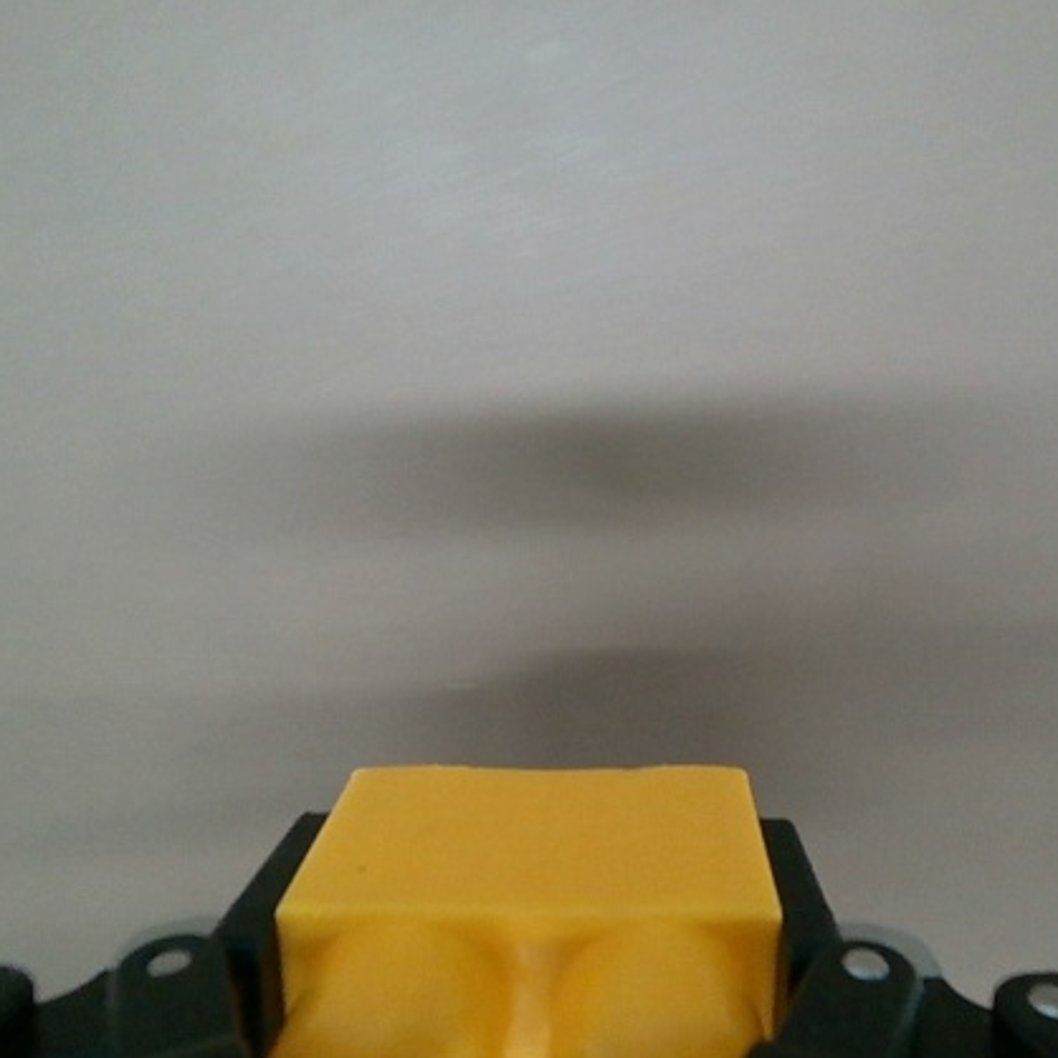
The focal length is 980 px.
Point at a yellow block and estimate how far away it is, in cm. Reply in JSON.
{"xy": [494, 927], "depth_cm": 11.6}
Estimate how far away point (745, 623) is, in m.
0.259
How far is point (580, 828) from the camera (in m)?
0.134
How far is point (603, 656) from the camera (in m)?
0.259
